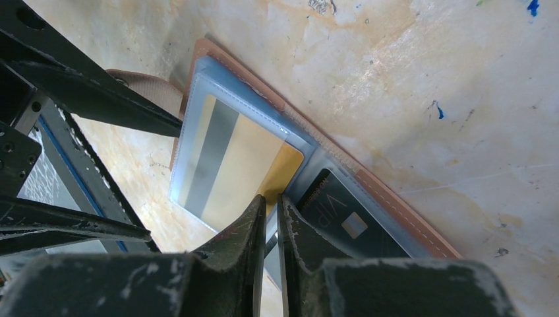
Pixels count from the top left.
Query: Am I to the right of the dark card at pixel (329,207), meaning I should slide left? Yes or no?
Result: No.
